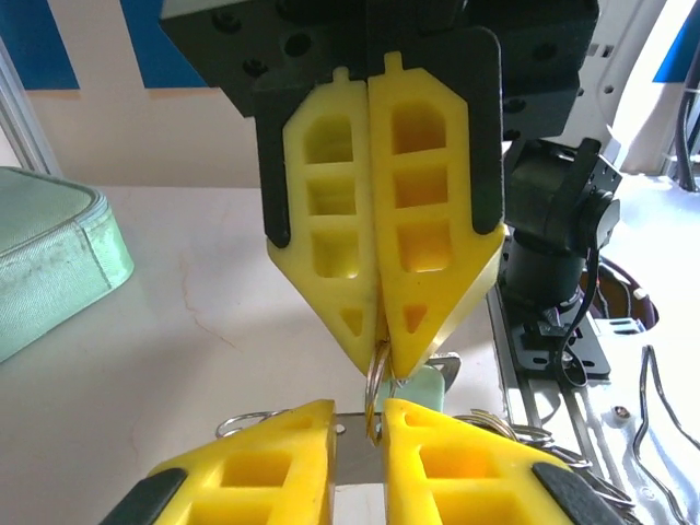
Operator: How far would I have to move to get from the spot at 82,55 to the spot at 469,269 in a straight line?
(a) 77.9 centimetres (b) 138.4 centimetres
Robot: a
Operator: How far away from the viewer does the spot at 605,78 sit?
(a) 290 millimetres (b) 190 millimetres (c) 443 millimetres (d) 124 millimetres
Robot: a
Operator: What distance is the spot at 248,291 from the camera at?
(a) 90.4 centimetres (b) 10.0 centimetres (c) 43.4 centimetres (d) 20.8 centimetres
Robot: c
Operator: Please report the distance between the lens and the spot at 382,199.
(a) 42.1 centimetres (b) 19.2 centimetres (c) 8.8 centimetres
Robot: c
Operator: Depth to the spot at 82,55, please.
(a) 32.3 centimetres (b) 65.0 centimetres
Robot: b
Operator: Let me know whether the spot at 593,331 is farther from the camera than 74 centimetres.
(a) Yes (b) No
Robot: b
